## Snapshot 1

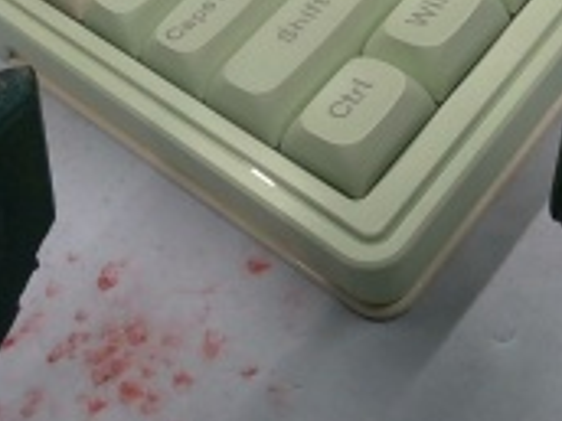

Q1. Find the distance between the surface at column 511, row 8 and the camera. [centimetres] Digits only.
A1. 12.9

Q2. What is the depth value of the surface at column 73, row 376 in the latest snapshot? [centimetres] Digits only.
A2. 13.8

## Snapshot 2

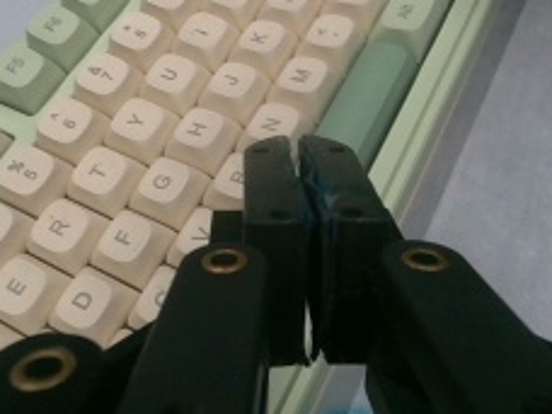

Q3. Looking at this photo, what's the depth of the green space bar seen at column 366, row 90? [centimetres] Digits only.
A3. 15.1

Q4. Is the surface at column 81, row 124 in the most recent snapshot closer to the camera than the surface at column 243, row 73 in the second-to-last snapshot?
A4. No

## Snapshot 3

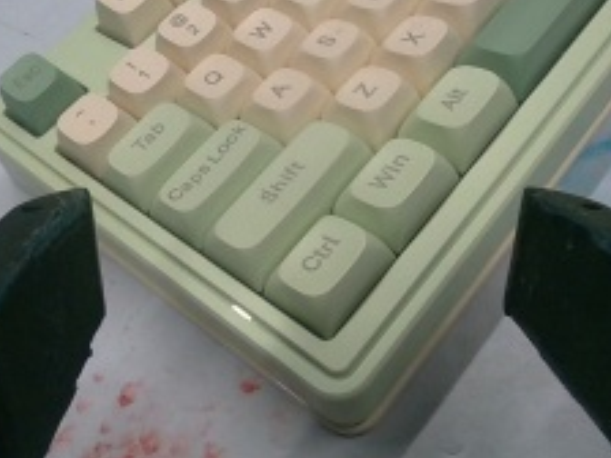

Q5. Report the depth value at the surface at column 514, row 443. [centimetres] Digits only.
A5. 11.7

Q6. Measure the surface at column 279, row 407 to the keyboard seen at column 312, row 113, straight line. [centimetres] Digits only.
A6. 7.0

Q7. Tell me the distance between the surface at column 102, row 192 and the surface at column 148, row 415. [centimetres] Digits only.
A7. 5.6

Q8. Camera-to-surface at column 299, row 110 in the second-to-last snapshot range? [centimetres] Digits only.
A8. 15.1

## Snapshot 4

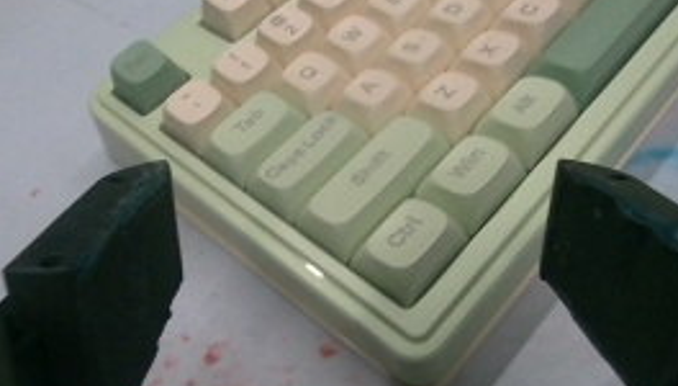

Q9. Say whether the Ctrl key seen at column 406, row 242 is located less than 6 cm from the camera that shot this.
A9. No

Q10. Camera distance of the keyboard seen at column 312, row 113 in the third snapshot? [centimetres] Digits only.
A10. 14.3

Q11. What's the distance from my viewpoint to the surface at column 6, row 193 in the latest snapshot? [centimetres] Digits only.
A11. 20.8

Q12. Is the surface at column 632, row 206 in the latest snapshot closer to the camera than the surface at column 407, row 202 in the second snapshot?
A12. Yes

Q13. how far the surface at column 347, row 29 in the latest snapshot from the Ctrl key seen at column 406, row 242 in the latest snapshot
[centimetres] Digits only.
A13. 7.7

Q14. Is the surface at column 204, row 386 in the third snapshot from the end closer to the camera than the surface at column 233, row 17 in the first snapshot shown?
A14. Yes

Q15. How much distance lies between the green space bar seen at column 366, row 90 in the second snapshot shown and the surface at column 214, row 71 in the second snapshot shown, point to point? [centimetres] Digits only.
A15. 4.9

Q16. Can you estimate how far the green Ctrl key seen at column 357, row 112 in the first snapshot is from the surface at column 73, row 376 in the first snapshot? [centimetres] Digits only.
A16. 7.5

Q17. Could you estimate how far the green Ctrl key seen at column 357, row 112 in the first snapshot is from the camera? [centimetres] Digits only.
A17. 11.7

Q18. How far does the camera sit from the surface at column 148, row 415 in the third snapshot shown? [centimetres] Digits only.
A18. 13.8

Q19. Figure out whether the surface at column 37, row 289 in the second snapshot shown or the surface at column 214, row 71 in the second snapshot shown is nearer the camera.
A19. surface at column 37, row 289 in the second snapshot shown

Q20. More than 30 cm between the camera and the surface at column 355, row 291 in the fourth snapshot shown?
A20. No

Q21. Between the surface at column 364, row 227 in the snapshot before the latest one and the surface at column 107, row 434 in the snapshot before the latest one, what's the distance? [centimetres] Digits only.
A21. 7.9

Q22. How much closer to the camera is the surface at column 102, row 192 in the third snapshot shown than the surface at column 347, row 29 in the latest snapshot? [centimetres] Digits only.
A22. 2.3

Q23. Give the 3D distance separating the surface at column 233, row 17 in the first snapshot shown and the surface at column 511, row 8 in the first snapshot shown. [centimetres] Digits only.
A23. 5.2

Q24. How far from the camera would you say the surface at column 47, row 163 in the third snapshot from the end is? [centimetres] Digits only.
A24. 14.7

